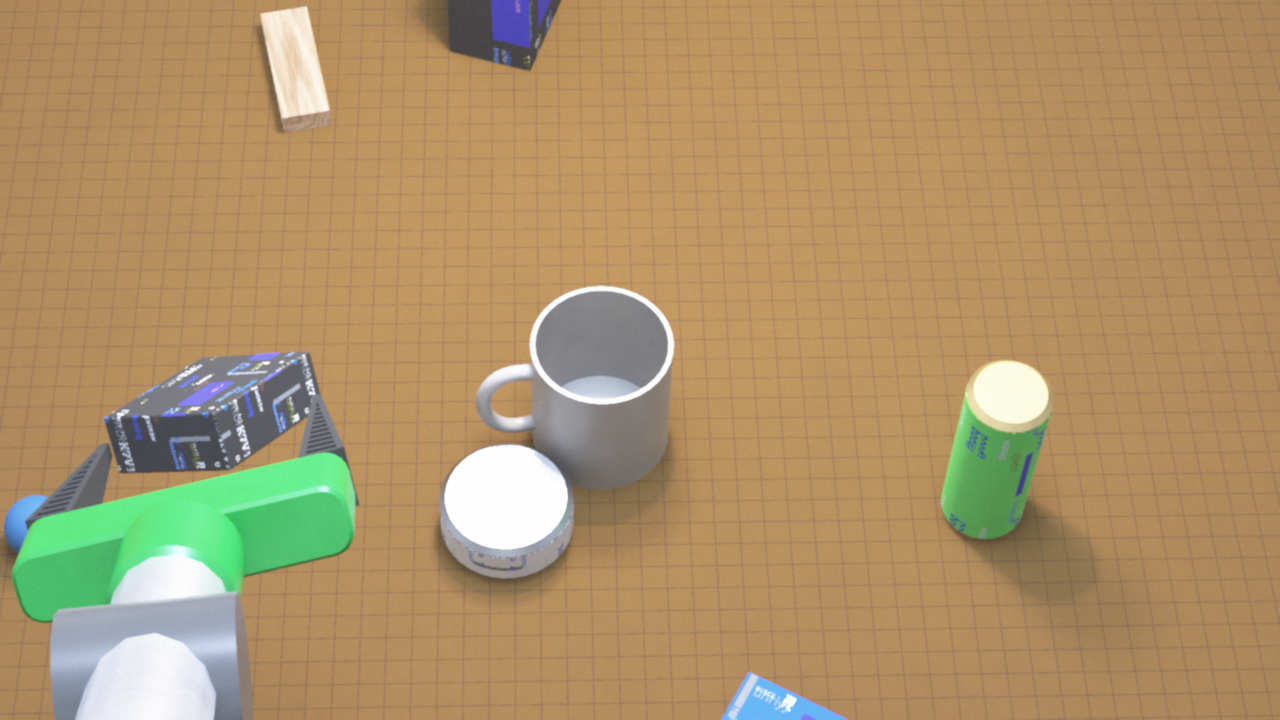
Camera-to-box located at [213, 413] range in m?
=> 1.15 metres
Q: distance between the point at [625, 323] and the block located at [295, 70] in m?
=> 0.36 metres
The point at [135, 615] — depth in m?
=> 0.88 metres
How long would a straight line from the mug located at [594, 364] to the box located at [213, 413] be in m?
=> 0.52 metres
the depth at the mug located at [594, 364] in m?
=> 1.64 metres
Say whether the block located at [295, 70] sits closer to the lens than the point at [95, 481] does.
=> no
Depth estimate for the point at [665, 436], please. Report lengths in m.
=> 1.61 metres
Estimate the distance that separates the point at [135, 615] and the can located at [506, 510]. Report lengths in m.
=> 0.69 metres
